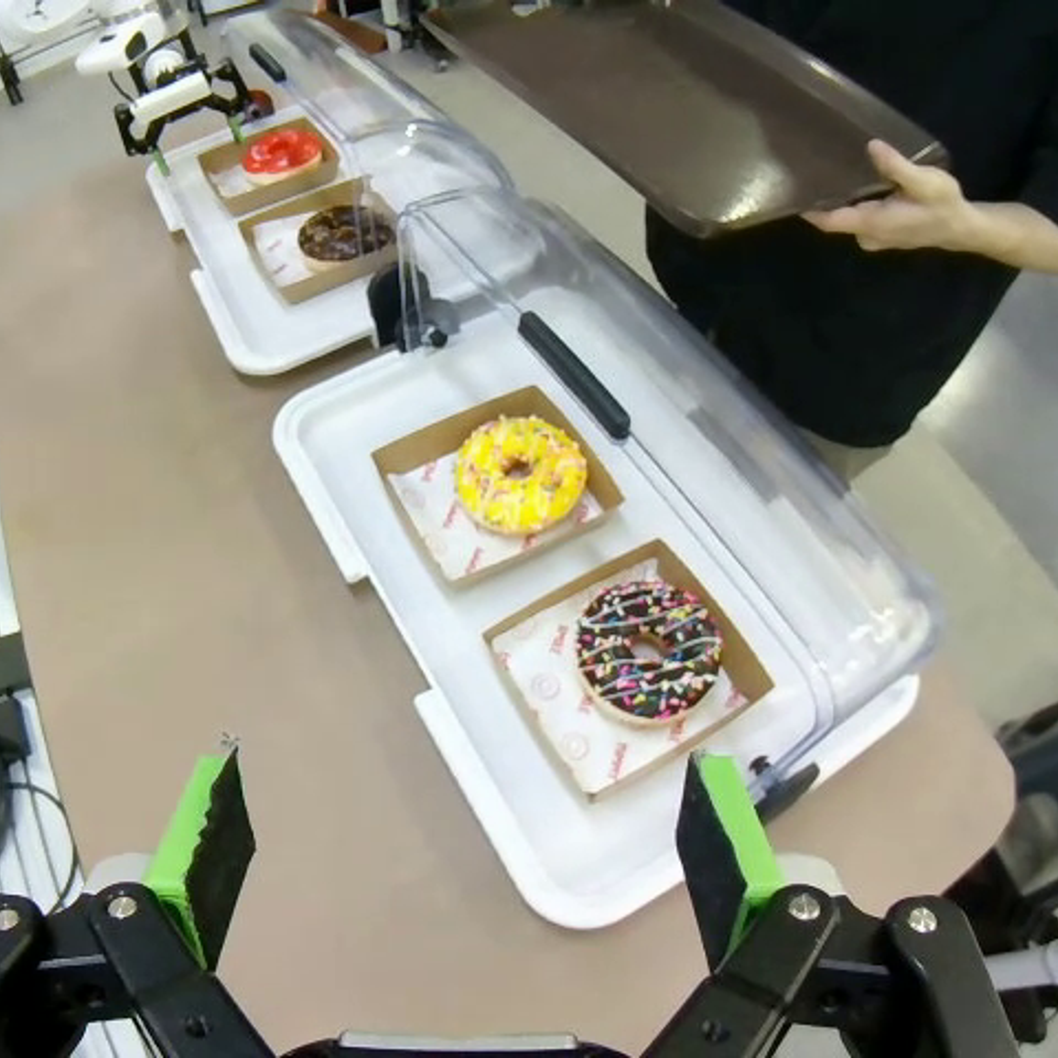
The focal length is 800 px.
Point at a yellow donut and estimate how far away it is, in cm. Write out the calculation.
Location: (523, 472)
Endpoints: (457, 476), (585, 476)
Size in the image = 585 - 457 = 128 px
Physical size ~ 9.2 cm
Distance = focal length * physical size / size in the image = 800 * 9.2 / 128 = 57.5 cm
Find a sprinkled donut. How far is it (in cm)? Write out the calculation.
Location: (646, 693)
Endpoints: (610, 587), (684, 713)
Size in the image = sqrt((684 - 610)**2 + (713 - 587)**2) = 146 px
Physical size ~ 9.2 cm
Distance = focal length * physical size / size in the image = 800 * 9.2 / 146 = 50.4 cm
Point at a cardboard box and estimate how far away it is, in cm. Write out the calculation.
Location: (463, 552)
Endpoints: (407, 524), (585, 443)
Size in the image = sqrt((585 - 407)**2 + (524 - 443)**2) = 196 px
Physical size ~ 14.3 cm
Distance = focal length * physical size / size in the image = 800 * 14.3 / 196 = 58.4 cm
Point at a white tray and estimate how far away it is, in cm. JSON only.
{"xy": [587, 865], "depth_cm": 44.5}
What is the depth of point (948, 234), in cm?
40.1
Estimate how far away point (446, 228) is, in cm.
52.5
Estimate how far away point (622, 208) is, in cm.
215.9
